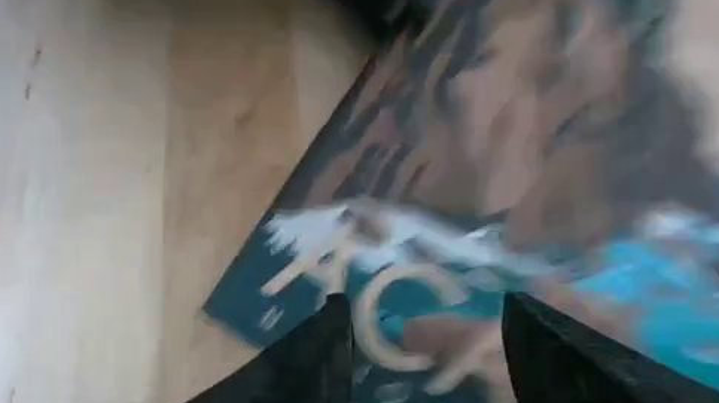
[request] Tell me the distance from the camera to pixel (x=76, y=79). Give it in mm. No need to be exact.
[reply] ~175 mm.
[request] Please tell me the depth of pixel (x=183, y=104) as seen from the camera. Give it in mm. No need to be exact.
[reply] ~169 mm.
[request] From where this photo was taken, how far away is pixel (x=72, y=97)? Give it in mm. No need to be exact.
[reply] ~173 mm.
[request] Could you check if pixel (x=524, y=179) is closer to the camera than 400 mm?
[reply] Yes.
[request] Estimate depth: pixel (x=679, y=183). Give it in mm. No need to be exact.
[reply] ~148 mm.
